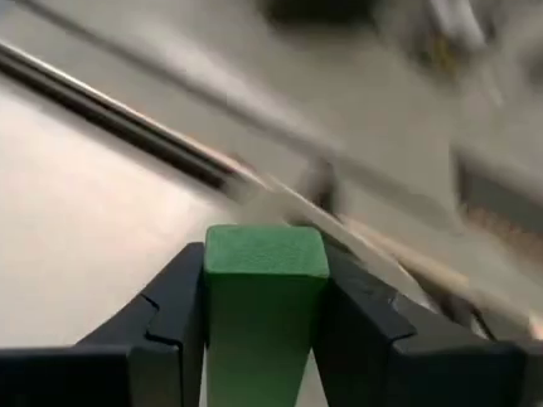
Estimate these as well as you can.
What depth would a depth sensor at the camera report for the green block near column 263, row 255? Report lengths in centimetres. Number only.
9.3
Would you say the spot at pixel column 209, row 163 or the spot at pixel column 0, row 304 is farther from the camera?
spot at pixel column 209, row 163
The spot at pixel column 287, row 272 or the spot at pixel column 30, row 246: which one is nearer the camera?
spot at pixel column 287, row 272
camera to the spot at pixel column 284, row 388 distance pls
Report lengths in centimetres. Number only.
11.4
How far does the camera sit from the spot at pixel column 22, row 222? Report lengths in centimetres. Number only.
29.8
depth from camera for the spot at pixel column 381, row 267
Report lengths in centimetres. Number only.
31.2
